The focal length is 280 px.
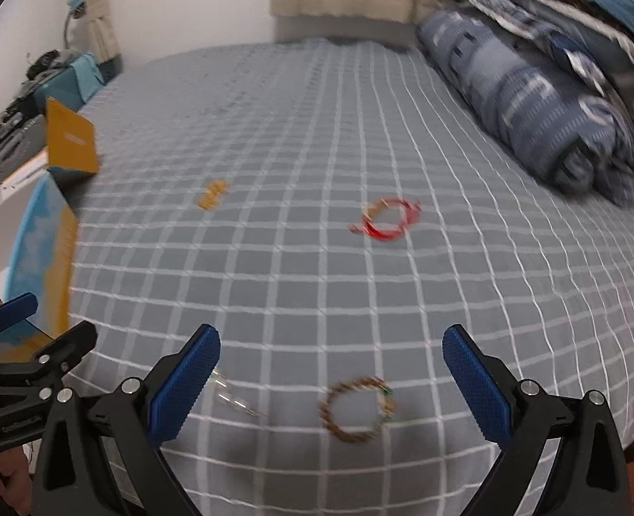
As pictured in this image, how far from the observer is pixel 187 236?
0.316 metres

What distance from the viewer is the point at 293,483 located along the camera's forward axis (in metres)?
0.161

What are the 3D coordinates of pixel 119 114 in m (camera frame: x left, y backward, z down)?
(0.667, -0.654, -0.467)

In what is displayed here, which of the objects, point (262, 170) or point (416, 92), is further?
point (416, 92)

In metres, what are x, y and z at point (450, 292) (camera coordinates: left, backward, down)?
(-0.141, -0.267, 0.038)

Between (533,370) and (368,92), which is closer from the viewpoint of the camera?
(533,370)

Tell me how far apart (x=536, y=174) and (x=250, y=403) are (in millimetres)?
604

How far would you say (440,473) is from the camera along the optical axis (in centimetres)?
15.7

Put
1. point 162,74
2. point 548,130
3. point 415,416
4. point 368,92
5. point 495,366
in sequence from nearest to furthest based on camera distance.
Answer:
point 495,366 → point 415,416 → point 548,130 → point 368,92 → point 162,74

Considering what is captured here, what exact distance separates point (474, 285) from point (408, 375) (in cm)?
13.0

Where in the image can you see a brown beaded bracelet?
[357, 411]

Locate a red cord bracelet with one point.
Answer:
(388, 219)

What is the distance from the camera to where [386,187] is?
1.220 ft

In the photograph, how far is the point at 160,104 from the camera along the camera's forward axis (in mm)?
656

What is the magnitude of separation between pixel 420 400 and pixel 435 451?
0.049m

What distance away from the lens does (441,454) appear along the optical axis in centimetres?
16.9

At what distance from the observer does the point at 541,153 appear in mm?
358

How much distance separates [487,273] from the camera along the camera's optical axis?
27.6cm

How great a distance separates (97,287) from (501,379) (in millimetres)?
393
